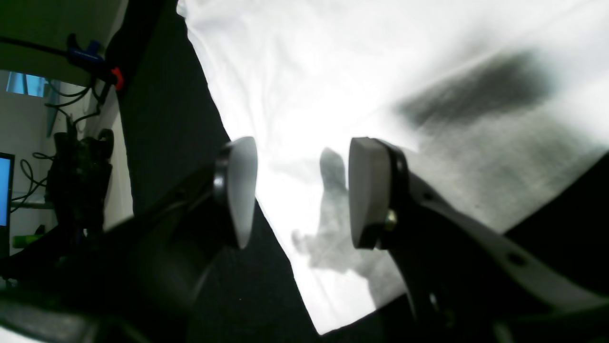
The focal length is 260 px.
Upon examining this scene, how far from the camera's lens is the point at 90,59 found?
528mm

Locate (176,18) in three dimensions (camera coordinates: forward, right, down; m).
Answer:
(0.395, -0.205, -0.239)

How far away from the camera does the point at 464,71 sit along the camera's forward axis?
0.144 meters

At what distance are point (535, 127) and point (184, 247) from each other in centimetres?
16.0

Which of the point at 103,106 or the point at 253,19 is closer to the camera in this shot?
the point at 253,19

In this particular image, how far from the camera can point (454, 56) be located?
0.148 m

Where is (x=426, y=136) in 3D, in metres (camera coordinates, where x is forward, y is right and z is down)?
(0.155, 0.070, -0.023)

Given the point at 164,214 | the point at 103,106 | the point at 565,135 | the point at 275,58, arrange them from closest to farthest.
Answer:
the point at 164,214 → the point at 565,135 → the point at 275,58 → the point at 103,106

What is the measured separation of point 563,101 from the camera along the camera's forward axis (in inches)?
4.66

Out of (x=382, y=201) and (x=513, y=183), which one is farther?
(x=513, y=183)

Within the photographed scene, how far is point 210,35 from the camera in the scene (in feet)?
1.026

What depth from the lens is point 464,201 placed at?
0.141 metres

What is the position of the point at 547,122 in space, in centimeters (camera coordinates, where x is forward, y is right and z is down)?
(12.2, 11.4, -2.5)

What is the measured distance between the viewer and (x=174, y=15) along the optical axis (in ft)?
1.305

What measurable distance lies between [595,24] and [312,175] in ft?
0.557

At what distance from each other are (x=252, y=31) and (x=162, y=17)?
27.1 cm

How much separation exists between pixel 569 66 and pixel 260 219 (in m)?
0.226

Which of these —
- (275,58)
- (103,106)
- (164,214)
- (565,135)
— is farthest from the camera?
(103,106)

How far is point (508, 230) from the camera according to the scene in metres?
0.130

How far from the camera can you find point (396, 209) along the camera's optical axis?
0.271 ft

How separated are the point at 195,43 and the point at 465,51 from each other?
0.323 meters

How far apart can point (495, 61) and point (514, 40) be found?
0.012 meters

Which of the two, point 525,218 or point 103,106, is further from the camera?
point 103,106
